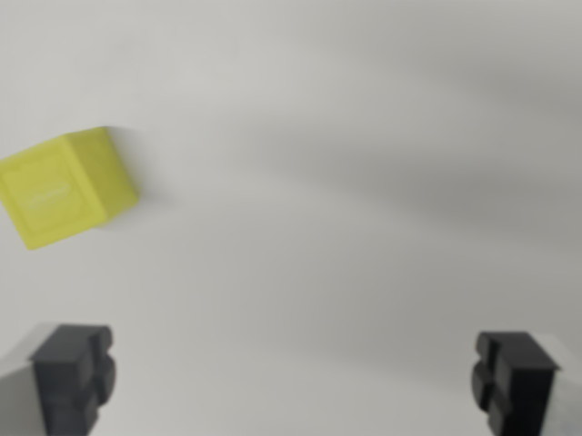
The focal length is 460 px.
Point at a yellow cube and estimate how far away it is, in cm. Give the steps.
Pixel: (65, 185)
Endpoints: (46, 141), (82, 230)
Size in pixels = √((82 − 46)² + (230 − 141)²) = 96 px
True size ≈ 5.5 cm
Depth = focal length × true size ÷ size in pixels = 460 × 5.5 ÷ 96 = 26.4 cm
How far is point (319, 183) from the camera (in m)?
0.319
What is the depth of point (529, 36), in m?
0.292
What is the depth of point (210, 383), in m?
0.362
